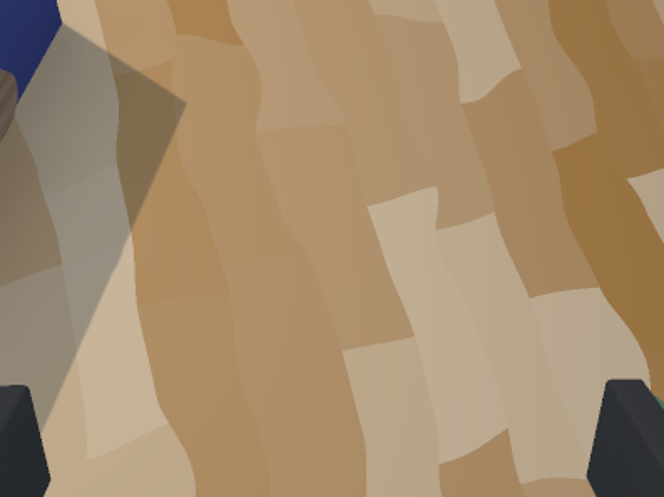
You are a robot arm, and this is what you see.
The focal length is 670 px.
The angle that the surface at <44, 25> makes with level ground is 90 degrees.
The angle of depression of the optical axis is 68 degrees.
